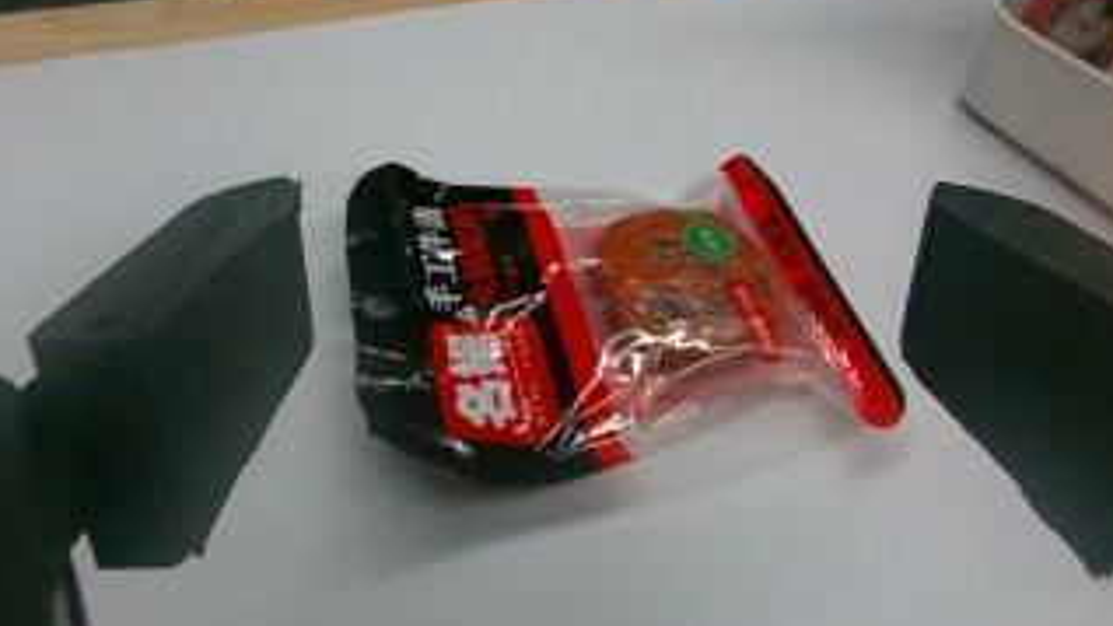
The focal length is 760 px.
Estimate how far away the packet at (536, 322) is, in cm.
23.0
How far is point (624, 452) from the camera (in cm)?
19.9
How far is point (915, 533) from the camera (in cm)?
20.8
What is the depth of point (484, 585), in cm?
18.1
